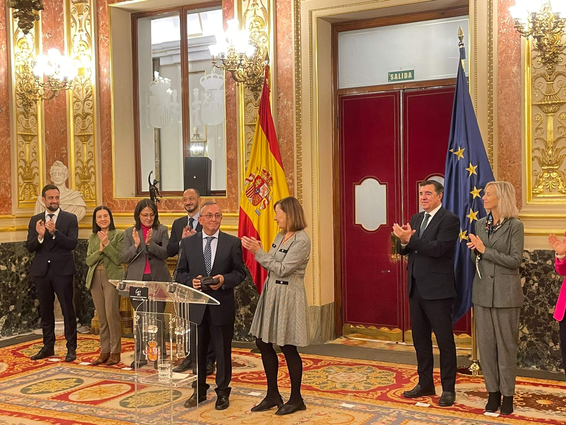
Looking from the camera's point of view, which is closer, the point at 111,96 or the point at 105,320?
the point at 105,320

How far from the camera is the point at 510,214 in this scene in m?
4.98

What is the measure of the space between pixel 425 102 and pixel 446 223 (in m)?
2.23

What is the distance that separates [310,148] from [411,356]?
235cm

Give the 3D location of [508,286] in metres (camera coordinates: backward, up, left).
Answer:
(-4.90, -0.54, -1.62)

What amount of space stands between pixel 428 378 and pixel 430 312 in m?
0.56

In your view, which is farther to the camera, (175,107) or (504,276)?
(175,107)

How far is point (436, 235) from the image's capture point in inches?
207

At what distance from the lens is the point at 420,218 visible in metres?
5.50

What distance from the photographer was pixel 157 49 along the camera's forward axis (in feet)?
27.7

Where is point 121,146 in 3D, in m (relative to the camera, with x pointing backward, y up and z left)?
(-8.34, 0.81, 1.97)

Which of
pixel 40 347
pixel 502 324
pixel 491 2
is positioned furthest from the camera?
pixel 40 347

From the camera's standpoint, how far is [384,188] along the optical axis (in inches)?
289

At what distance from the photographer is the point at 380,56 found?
24.0ft

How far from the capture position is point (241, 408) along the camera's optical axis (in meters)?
5.13

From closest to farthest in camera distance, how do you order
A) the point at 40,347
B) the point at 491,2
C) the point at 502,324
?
the point at 502,324
the point at 491,2
the point at 40,347

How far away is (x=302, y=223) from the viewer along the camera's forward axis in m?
5.12

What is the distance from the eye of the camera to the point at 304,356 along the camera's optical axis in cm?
680

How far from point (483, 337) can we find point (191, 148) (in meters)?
4.39

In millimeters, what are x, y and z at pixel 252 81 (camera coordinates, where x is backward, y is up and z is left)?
(-7234, 1393, 322)

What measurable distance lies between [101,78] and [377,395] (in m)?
5.16

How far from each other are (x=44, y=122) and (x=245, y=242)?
178 inches

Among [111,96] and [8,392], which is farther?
[111,96]
